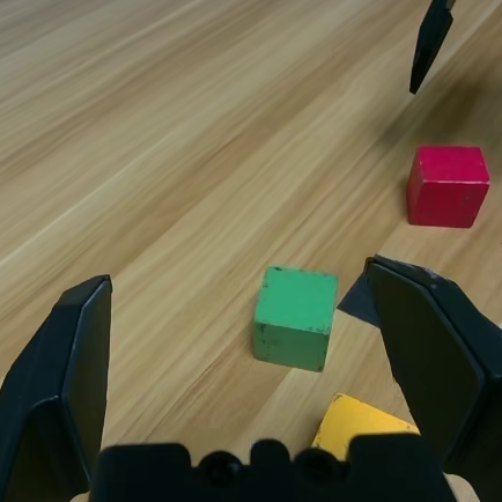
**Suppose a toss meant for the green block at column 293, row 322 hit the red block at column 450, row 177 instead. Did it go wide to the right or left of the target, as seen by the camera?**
right

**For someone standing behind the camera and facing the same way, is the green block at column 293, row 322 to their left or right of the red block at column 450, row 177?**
left

